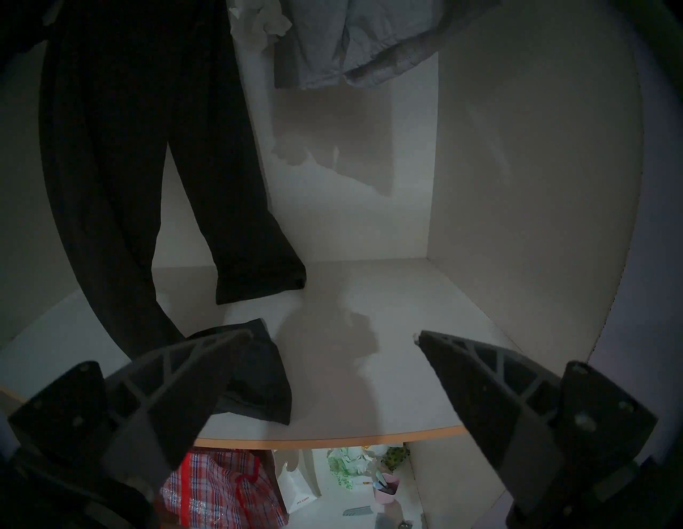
- The surface at (277, 176): how much farther than the surface at (276, 369)? Use mm.
= 294
- Estimate the camera's range to the trouser cuffs at (259, 381). Use mm.
= 320
- Could you check which is nearer to the camera, the surface at (400, 158) or the surface at (539, 48)?
= surface at (539, 48)
- How far does the camera sit from the surface at (445, 50)? Use mm.
= 503
- Estimate depth: the surface at (440, 313). Use mm.
= 469
- How far is the surface at (207, 473) from where the picture was taken? Use mm.
= 669
